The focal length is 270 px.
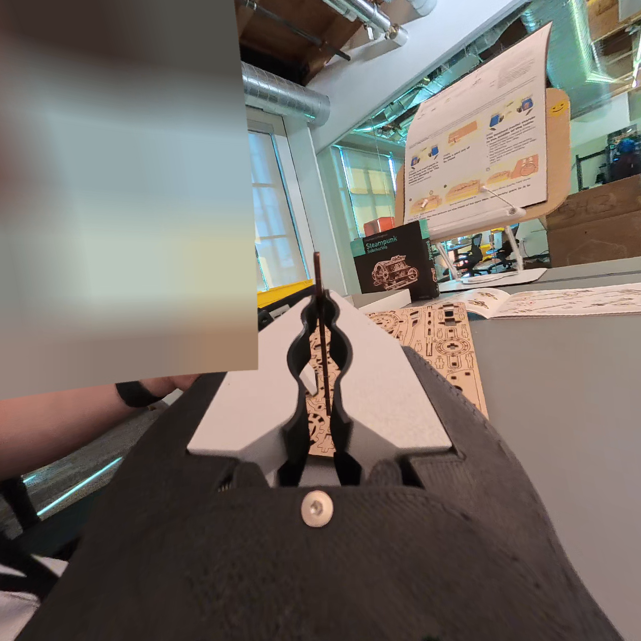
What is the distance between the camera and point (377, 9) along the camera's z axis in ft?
7.186

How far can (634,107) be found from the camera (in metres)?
3.792

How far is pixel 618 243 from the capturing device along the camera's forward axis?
2.008 metres

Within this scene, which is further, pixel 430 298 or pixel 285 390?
pixel 430 298

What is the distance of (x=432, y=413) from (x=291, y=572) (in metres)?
0.048

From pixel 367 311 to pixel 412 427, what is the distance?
0.461 metres

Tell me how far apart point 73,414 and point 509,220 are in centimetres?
71.2

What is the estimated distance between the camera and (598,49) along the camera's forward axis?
3524mm

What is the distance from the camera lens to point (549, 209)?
18.57 inches

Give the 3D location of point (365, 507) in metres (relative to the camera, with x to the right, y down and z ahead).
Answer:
(0.009, 0.035, 0.050)

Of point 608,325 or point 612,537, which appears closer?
point 612,537

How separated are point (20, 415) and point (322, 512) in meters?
0.383

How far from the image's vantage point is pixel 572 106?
4.044 metres

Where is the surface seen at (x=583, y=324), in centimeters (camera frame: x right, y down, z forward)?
(27.6, 0.4, 28.2)

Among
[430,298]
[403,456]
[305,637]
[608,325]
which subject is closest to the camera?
[305,637]

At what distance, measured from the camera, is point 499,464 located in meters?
0.061

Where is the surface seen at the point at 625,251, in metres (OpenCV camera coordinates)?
(2.264, -0.514, 1.989)

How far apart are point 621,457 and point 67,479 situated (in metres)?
2.446

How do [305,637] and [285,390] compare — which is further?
[285,390]

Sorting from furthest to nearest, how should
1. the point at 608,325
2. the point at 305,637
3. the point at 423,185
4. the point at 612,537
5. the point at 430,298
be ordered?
the point at 423,185 > the point at 430,298 > the point at 608,325 > the point at 612,537 > the point at 305,637

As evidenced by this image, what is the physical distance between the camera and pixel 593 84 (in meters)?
3.747

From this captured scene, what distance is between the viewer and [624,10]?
251.5 cm

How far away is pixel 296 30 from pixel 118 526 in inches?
143.01
